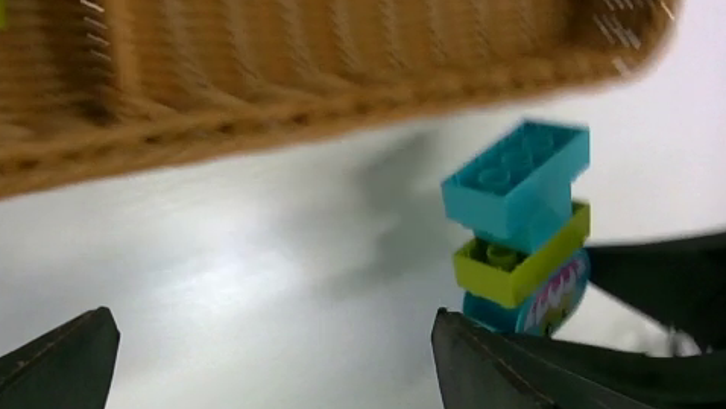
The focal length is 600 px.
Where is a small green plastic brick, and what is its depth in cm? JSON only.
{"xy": [497, 274], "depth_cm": 25.9}
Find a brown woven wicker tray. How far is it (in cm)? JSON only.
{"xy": [193, 20], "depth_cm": 24.0}
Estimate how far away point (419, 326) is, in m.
0.350
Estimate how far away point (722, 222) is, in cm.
47.1
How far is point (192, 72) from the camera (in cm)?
24.4
